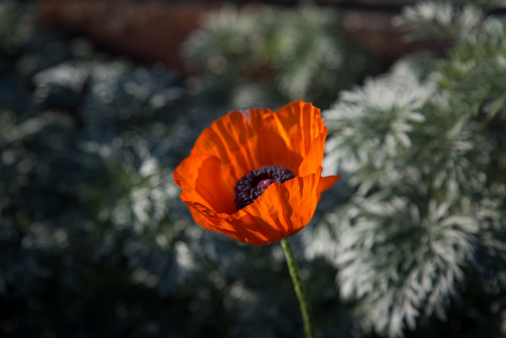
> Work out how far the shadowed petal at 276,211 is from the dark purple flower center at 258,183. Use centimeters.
3.7cm
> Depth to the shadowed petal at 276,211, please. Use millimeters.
288mm
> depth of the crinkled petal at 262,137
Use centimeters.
33.8cm
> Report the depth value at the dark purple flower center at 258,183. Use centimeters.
32.2cm
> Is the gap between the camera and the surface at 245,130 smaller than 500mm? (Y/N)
Y
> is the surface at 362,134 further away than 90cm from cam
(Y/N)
N
